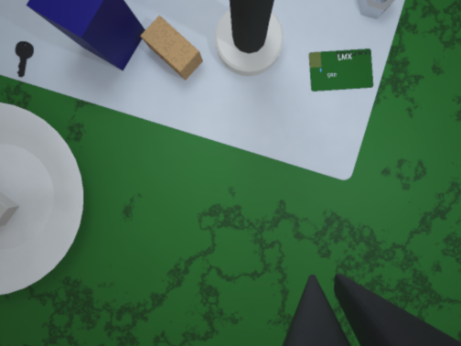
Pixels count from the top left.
how far left or right do the fingers have to go to be in line with the box at (172,48)
A: right 0.115 m
B: left 0.115 m
B: left 0.115 m
To line the hand up with the card, how far left or right, and how far up or down?
A: right 0.108 m, up 0.119 m
B: left 0.108 m, down 0.119 m
C: left 0.108 m, up 0.119 m
D: right 0.108 m, down 0.119 m
A: right 0.108 m, up 0.119 m
How far must I translate sideways so my jaws align with the block at (87,11)?
A: left 0.186 m
B: right 0.186 m
A: left 0.186 m
Relative to the gripper, where exactly is the point at (440,42): left/right, above/below, ahead/behind?
A: right 0.247 m, up 0.157 m, forward 0.287 m
B: right 0.247 m, down 0.157 m, forward 0.287 m
C: left 0.247 m, up 0.157 m, forward 0.287 m
D: left 0.247 m, down 0.157 m, forward 0.287 m
A: right 0.247 m, up 0.157 m, forward 0.287 m
How far does the plate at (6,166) sit to either side of the jaws?
A: left 0.345 m
B: right 0.345 m
A: left 0.345 m
Is the point at (192,331) sitting left or right of the fingertips?
A: left
B: right
A: left
Please give the three-axis offset from the jaws to the point at (30,85).
A: right 0.317 m, down 0.098 m, forward 0.284 m
B: right 0.317 m, up 0.098 m, forward 0.284 m
C: left 0.317 m, down 0.098 m, forward 0.284 m
D: left 0.317 m, up 0.098 m, forward 0.284 m
D: left 0.317 m, up 0.098 m, forward 0.284 m
How far forward must the end effector still travel before its fingertips come level with the plate?
A: 0.257 m
B: 0.552 m
C: 0.119 m
A: 0.257 m
